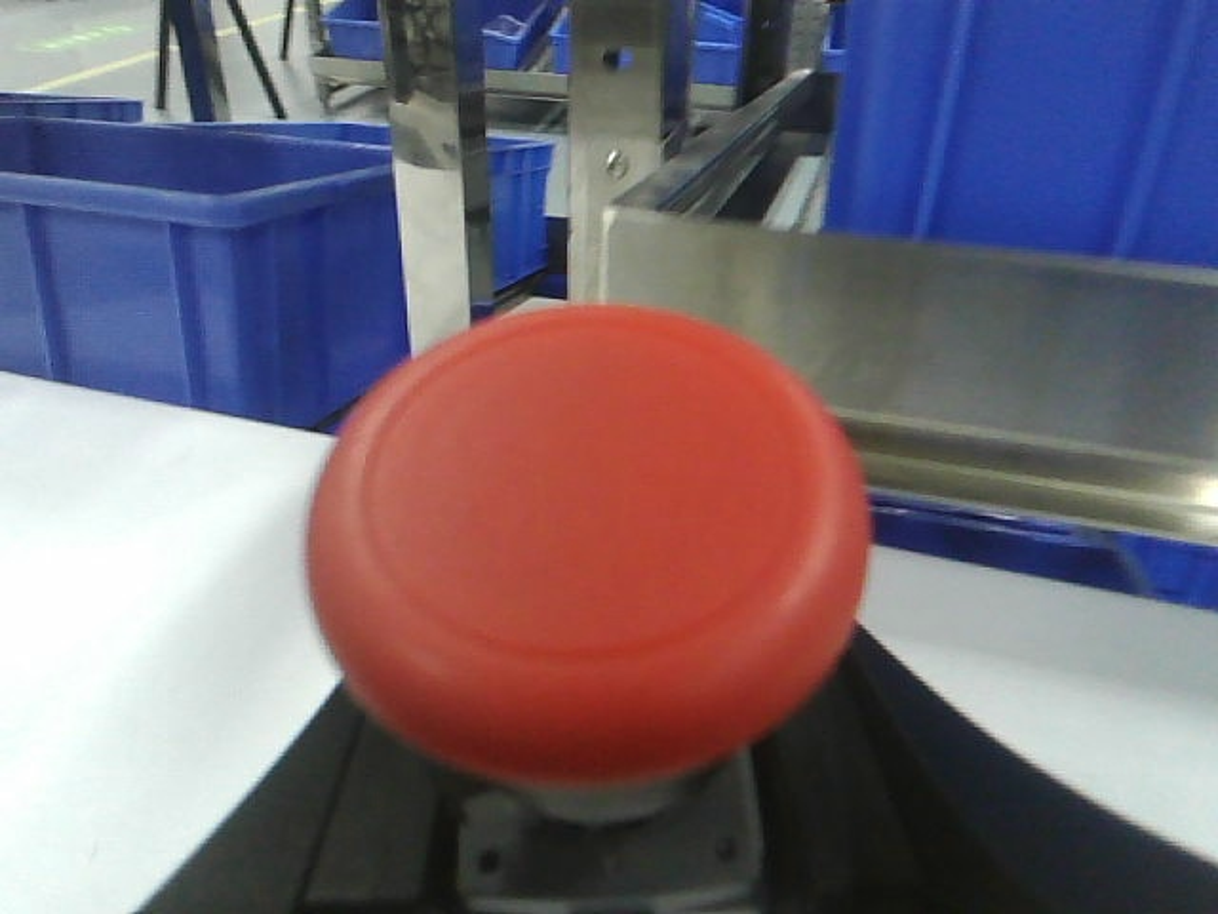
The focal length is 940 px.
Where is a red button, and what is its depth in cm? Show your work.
Pixel: (590, 534)
Endpoints: (311, 546), (866, 546)
Size in pixels = 866 − 311 = 555 px
True size ≈ 4.2 cm
Depth = focal length × true size / size in pixels = 940 × 4.2 / 555 = 7.1 cm
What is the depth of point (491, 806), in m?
0.08
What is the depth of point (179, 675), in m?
0.39
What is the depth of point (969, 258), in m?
0.33
